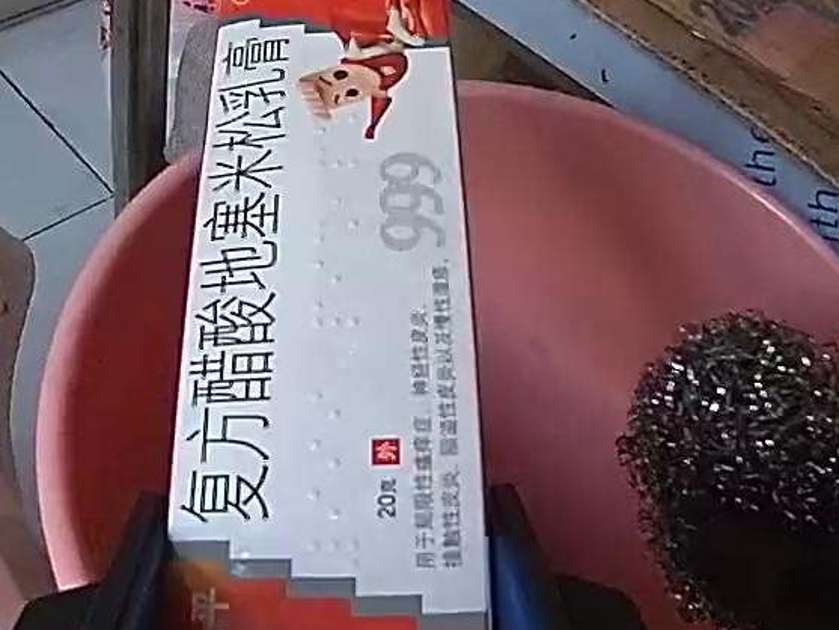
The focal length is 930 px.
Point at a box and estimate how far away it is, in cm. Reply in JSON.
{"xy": [324, 615], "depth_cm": 10.4}
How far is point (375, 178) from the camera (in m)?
0.133
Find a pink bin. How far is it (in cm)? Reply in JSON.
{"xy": [609, 234], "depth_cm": 28.3}
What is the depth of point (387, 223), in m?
0.129
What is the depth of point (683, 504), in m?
0.156
